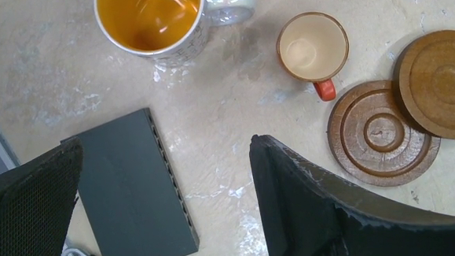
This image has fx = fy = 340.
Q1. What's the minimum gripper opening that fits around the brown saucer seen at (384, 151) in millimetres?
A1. 110 millimetres

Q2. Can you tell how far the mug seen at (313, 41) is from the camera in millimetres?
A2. 311 millimetres

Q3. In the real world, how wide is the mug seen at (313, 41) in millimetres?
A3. 64 millimetres

